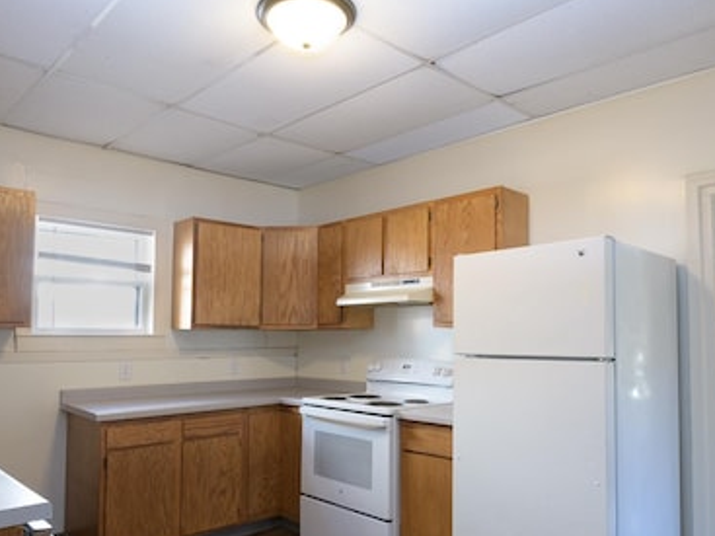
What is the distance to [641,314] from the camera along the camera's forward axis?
96.1 inches

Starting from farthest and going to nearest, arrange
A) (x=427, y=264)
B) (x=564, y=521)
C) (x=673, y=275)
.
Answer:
1. (x=427, y=264)
2. (x=673, y=275)
3. (x=564, y=521)

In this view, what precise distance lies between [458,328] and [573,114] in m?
1.35

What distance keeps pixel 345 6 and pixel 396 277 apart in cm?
181

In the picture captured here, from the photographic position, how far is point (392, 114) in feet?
10.7

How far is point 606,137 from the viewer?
10.1 feet

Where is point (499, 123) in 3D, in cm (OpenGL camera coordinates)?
(79, 79, -341)

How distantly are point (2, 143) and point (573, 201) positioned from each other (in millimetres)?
3195

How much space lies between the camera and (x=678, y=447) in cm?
264

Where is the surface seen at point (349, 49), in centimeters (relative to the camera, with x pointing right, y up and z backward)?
(-4, 90, -255)

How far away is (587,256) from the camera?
2326 millimetres

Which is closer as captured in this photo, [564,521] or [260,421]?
[564,521]

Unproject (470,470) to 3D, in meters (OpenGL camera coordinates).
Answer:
(0.51, -0.92, -2.60)

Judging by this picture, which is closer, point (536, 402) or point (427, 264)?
point (536, 402)

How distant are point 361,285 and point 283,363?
112cm

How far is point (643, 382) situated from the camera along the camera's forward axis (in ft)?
7.94

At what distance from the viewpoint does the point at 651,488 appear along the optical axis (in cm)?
241

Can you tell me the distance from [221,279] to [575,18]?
8.49ft

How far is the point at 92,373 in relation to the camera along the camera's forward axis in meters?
3.56

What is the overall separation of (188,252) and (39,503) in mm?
2625

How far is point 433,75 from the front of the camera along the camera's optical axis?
2.80m

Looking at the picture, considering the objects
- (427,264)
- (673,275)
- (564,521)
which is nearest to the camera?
(564,521)

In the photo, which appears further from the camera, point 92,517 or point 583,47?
point 92,517
